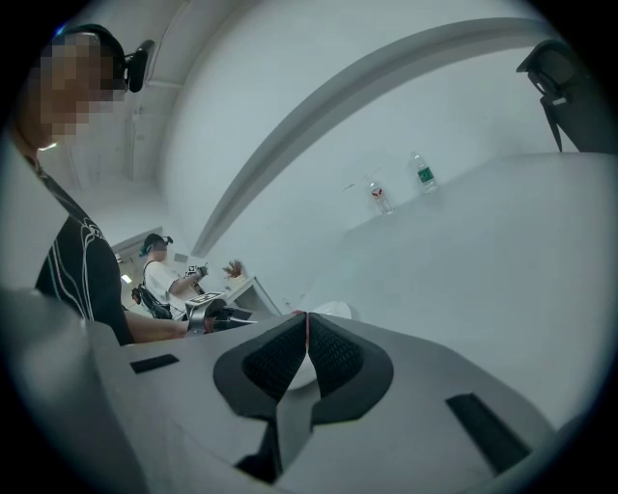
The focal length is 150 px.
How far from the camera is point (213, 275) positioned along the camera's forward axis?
2.080 m

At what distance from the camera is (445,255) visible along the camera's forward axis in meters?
0.209

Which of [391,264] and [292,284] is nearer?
[391,264]

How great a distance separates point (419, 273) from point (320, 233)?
0.823 meters

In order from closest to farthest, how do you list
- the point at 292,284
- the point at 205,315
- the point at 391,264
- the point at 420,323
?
1. the point at 420,323
2. the point at 205,315
3. the point at 391,264
4. the point at 292,284

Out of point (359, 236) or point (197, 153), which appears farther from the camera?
point (197, 153)

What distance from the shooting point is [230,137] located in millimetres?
848

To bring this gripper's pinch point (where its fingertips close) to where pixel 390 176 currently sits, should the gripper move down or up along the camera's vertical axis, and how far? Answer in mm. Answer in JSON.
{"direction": "up", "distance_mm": 431}

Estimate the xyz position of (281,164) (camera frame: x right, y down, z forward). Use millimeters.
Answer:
(-192, -558, 935)

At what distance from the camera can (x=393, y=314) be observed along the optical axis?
0.602 feet

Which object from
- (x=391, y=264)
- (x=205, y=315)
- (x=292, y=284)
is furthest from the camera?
(x=292, y=284)

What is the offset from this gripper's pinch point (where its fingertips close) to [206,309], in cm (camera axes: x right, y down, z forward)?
(-15.4, 4.8, 8.4)

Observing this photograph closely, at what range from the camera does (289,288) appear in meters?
1.401

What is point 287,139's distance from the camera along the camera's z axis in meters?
0.837

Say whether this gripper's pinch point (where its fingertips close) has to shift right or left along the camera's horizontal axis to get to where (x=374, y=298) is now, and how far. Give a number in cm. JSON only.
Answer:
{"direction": "right", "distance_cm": 12.3}

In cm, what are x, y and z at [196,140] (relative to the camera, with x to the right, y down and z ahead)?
(-106.8, -99.2, 100.6)

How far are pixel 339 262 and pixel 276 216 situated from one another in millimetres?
765

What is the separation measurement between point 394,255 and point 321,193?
2.271 feet

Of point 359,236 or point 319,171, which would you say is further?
point 319,171

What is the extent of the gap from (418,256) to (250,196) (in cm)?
122.1

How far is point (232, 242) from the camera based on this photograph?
4.944ft

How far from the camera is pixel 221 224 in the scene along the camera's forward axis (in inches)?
57.90

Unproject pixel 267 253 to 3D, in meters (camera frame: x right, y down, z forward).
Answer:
(-0.381, 0.080, 1.326)

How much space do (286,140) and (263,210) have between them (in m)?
0.565

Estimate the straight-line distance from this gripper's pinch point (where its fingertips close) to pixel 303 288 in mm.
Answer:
1262

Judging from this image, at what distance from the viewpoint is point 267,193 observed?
1.071m

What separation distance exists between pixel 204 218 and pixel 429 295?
1.765 m
